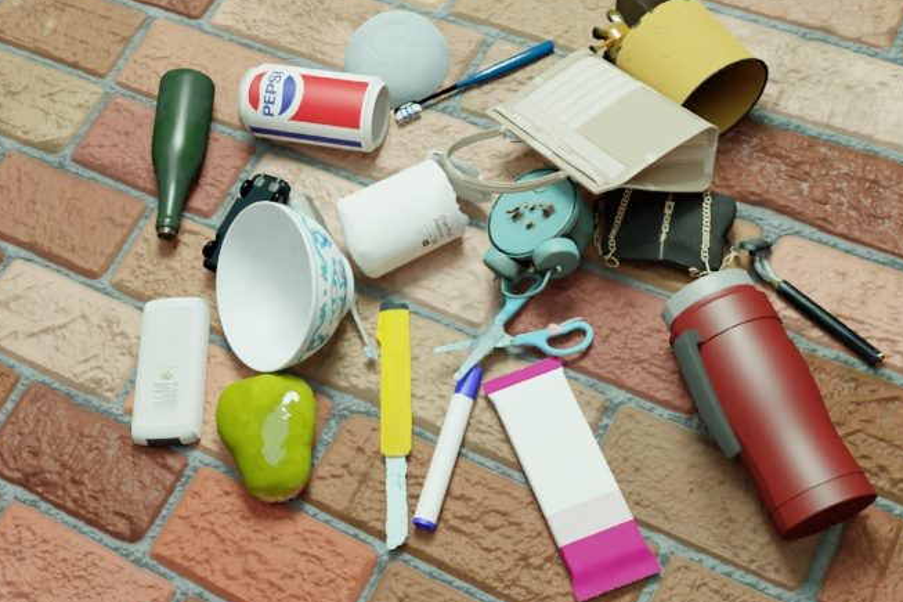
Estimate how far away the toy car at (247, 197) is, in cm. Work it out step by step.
Opposite edges: (203, 264), (288, 184)
True size ~ 10.9 cm
Apparent size = sqrt((288 - 203)**2 + (264 - 184)**2) = 117 px
Focal length ~ 1270 px
Distance = focal length * true size / apparent size = 1270 * 10.9 / 117 = 118.3 cm
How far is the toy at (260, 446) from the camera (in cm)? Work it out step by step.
Opposite edges: (267, 373), (267, 502)
True size ~ 10.7 cm
Apparent size = 502 - 373 = 129 px
Distance = focal length * true size / apparent size = 1270 * 10.7 / 129 = 105.3 cm
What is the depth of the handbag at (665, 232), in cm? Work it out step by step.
Opposite edges: (595, 222), (731, 227)
True size ~ 11.6 cm
Apparent size = sqrt((731 - 595)**2 + (227 - 222)**2) = 136 px
Distance = focal length * true size / apparent size = 1270 * 11.6 / 136 = 108.3 cm
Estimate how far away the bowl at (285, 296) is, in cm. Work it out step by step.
Opposite edges: (272, 201), (272, 372)
True size ~ 14.8 cm
Apparent size = 372 - 201 = 171 px
Distance = focal length * true size / apparent size = 1270 * 14.8 / 171 = 109.9 cm
